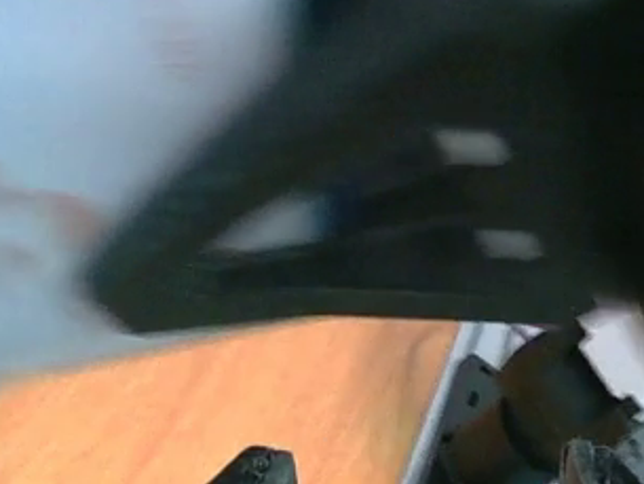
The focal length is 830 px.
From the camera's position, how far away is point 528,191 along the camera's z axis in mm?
109

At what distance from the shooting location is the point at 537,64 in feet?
0.30

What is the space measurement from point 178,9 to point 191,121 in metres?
0.02

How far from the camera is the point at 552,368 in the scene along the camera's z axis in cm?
44.7

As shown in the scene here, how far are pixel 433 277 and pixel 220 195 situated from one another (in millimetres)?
36

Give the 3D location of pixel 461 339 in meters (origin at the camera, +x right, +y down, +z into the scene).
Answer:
(0.108, 0.074, 0.631)

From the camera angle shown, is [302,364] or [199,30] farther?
[302,364]

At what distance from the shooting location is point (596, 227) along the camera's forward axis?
111 millimetres

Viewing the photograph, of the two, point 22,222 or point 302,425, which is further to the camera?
point 302,425

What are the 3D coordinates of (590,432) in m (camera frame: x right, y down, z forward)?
(0.144, 0.102, 0.435)

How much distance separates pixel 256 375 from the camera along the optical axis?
0.51m

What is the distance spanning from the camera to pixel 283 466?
0.310 feet

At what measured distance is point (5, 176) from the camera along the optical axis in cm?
11.7

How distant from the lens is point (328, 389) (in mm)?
530

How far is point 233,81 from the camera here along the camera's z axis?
113 mm

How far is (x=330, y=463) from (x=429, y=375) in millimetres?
124

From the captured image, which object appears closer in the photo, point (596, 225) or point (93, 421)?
point (596, 225)

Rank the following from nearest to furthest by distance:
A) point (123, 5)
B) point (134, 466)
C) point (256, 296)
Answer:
point (123, 5), point (256, 296), point (134, 466)

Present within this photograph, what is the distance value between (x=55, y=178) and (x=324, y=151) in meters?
0.04

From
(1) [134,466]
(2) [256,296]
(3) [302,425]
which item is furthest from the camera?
(3) [302,425]

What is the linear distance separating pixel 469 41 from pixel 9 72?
0.06 meters

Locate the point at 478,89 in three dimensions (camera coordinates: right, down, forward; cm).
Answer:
(1.9, -1.8, 9.6)

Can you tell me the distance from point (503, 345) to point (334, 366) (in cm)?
17.0
